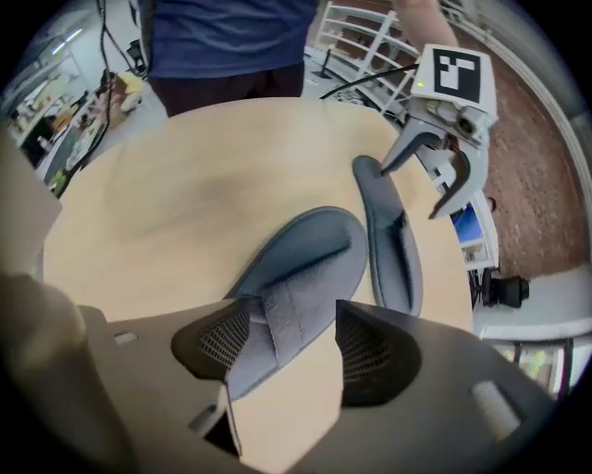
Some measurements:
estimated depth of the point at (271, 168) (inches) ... 6.8
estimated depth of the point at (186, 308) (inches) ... 4.3
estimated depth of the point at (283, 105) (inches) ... 8.7
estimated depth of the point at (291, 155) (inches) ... 7.3
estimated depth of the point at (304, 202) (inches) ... 6.6
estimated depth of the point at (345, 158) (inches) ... 8.2
